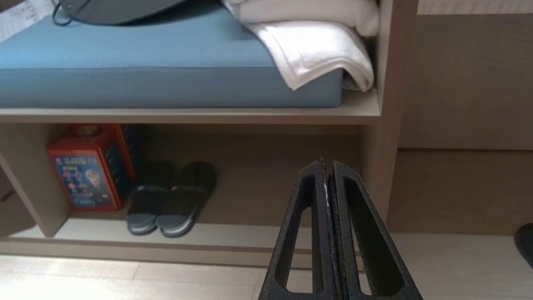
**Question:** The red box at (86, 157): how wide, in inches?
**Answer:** approx. 6.2 in

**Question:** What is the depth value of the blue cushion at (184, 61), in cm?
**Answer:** approx. 71.0 cm

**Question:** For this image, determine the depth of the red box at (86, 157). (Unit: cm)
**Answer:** approx. 96.0 cm

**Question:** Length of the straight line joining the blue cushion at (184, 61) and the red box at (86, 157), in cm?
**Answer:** approx. 42.5 cm

